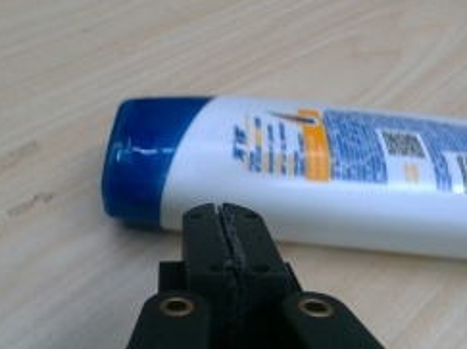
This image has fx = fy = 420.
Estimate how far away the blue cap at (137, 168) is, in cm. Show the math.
Actual span ≈ 4.5 cm
Edge pixels: (118, 216), (165, 99)
Apparent span = √((165 − 118)² + (216 − 99)²) = 126 px
Depth = focal length × actual span / apparent span = 420 × 4.5 / 126 = 15.0 cm
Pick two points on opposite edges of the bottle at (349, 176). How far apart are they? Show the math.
Actual span ≈ 5.1 cm
Edge pixels: (342, 246), (357, 109)
Apparent span = √((357 − 342)² + (246 − 109)²) = 138 px
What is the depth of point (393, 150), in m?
0.14
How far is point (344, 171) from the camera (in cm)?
13.6
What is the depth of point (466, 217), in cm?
13.6
